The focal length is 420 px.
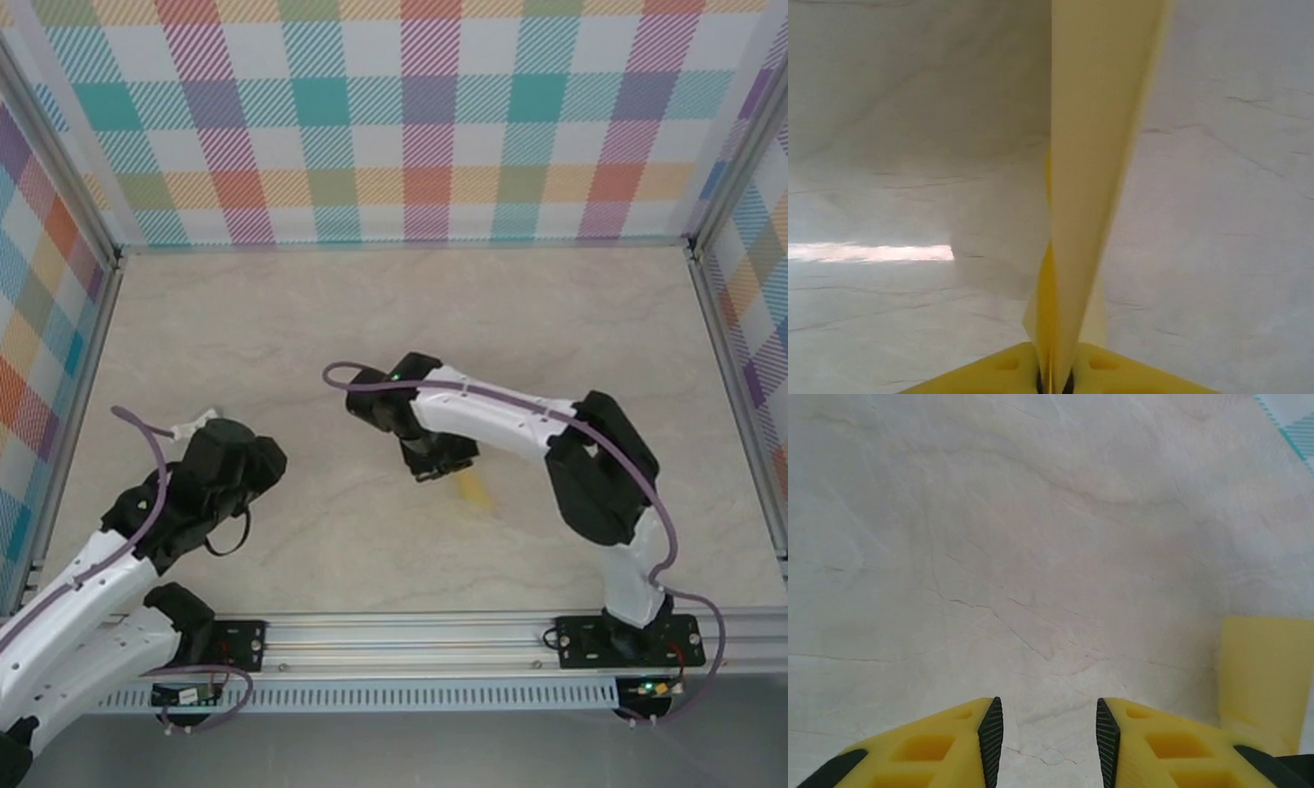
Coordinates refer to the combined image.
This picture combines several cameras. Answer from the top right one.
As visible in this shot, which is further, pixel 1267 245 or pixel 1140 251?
pixel 1267 245

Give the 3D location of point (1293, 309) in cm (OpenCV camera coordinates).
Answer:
(13.9, 6.5, 23.5)

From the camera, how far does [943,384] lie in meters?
0.069

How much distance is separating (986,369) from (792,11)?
10.3cm

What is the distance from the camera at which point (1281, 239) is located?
0.209m

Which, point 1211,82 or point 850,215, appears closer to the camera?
point 850,215

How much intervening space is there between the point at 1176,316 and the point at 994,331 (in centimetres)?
9.2

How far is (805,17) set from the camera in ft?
0.357

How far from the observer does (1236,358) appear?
0.233 m

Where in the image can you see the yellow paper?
[1101,110]

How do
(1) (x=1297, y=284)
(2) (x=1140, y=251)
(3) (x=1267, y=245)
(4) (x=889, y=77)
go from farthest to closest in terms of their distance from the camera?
(1) (x=1297, y=284)
(3) (x=1267, y=245)
(2) (x=1140, y=251)
(4) (x=889, y=77)

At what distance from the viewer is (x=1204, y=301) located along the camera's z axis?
0.205m

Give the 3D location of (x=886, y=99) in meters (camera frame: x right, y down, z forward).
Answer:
(-0.049, -0.029, 0.123)

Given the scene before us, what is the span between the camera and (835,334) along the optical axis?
0.468ft

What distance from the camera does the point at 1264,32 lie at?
0.162 m

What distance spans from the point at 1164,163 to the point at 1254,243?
7.5 cm

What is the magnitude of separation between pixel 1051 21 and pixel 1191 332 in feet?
0.539

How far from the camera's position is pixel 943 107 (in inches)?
5.09
